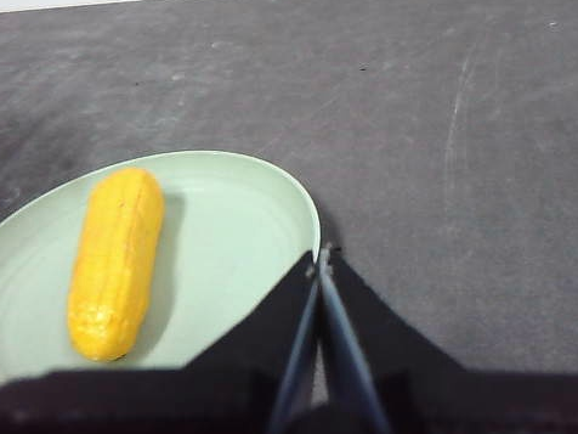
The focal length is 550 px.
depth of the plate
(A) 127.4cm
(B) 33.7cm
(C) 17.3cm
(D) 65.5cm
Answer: B
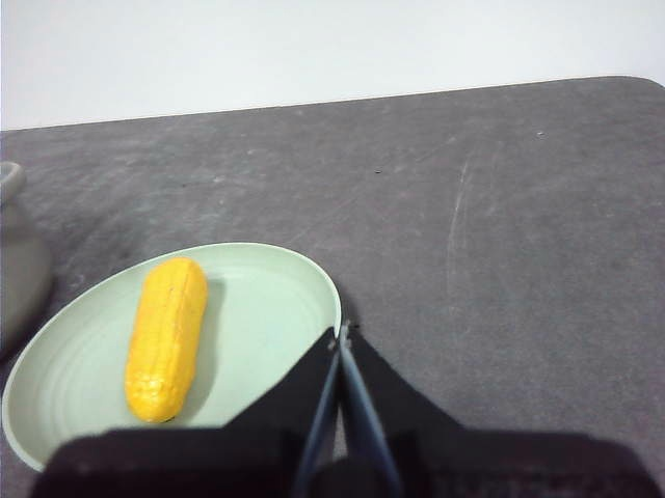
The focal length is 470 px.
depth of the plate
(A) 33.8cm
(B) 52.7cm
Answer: A
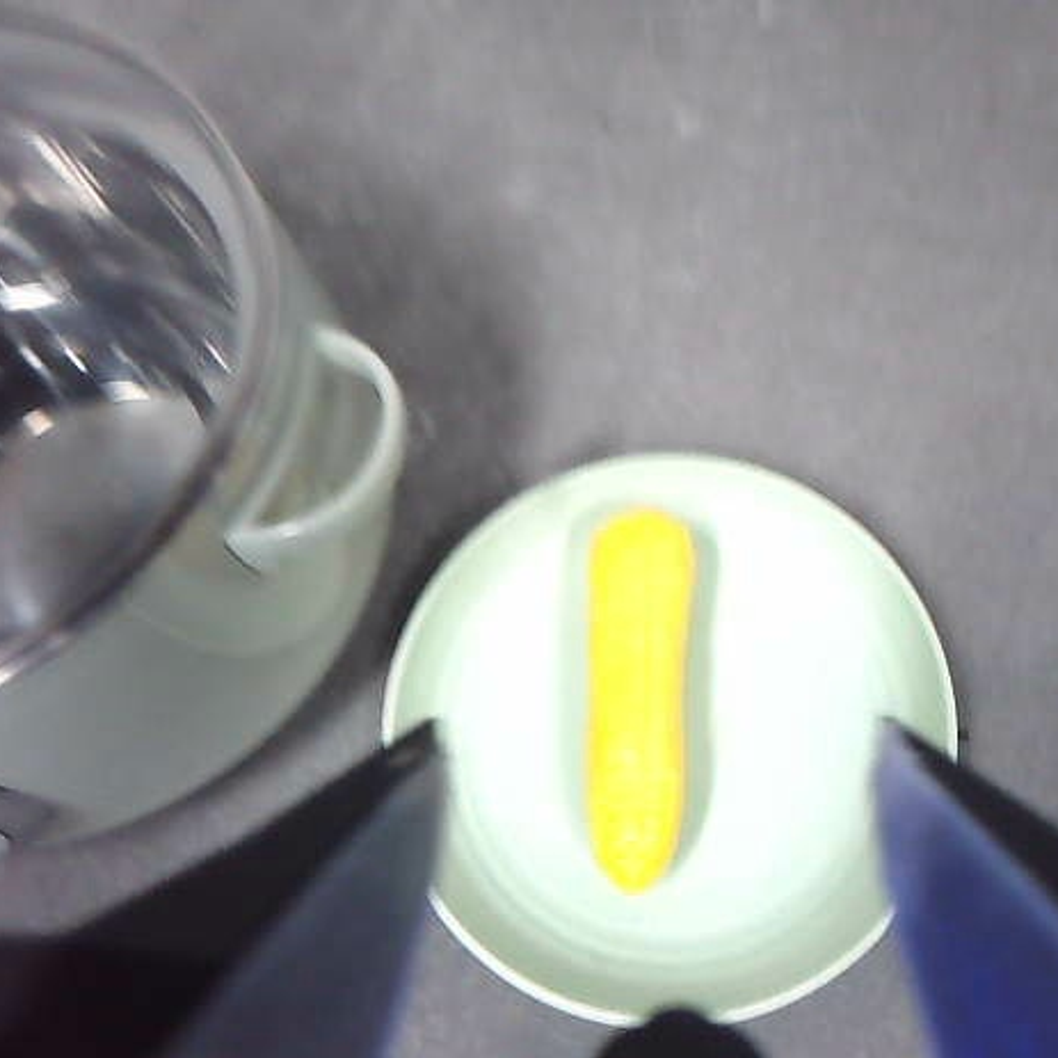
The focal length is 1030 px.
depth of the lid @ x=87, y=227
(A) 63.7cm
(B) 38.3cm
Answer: B
